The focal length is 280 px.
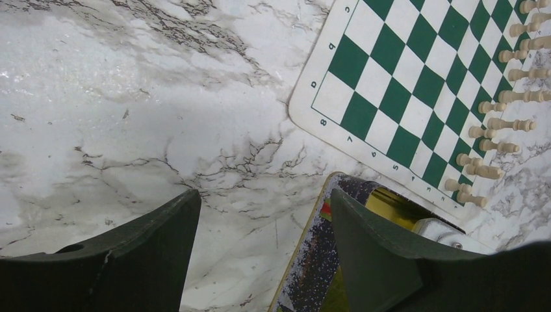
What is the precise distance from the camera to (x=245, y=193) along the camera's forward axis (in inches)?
9.31

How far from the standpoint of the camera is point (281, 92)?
0.772ft

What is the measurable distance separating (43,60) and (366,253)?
7.88 inches

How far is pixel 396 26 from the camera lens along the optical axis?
27.9cm

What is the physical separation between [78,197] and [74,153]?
29 millimetres

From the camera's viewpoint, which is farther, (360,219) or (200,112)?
(200,112)

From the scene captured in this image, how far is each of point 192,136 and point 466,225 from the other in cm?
40.8

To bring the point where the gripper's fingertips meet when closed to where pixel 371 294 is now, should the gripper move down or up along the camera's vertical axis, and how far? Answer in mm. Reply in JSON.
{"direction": "down", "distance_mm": 22}

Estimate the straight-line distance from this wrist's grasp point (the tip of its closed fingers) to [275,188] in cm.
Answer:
10.0

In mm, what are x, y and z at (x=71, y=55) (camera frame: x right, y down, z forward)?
(-125, -62, 167)

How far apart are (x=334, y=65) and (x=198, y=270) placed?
21.2 centimetres

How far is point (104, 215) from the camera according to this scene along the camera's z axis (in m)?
0.191

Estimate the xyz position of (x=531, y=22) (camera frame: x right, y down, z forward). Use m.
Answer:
(0.322, -0.173, 0.355)

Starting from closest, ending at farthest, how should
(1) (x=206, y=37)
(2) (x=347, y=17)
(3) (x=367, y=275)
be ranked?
(3) (x=367, y=275) < (1) (x=206, y=37) < (2) (x=347, y=17)

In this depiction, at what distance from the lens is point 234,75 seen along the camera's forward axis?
21.5cm

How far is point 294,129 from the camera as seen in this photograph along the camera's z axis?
9.73 inches

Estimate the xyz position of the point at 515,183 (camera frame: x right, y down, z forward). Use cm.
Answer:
(38.8, 4.0, 45.5)

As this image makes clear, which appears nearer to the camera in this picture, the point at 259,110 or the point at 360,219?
the point at 360,219

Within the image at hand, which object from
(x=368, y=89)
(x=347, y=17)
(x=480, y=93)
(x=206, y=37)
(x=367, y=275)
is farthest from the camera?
(x=480, y=93)

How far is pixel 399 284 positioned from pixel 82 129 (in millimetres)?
195

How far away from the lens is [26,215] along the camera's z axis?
0.171 m

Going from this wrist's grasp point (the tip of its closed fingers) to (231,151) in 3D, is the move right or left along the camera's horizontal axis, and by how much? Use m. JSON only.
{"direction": "left", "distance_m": 0.030}

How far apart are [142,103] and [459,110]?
359mm

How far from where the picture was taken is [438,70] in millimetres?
319

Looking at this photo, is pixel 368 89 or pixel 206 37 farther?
pixel 368 89

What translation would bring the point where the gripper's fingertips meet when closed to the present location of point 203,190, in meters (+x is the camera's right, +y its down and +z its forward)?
(-0.051, 0.006, 0.070)

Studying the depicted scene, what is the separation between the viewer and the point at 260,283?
0.259 m
